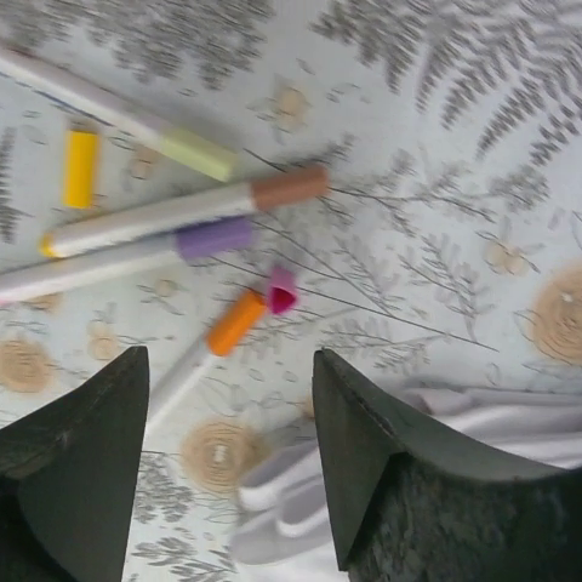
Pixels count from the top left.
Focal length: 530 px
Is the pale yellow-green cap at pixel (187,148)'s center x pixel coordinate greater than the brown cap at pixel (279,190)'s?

no

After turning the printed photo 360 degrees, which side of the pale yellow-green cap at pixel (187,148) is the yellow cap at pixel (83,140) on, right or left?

left

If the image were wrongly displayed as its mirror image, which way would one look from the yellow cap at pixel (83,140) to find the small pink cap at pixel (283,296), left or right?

left

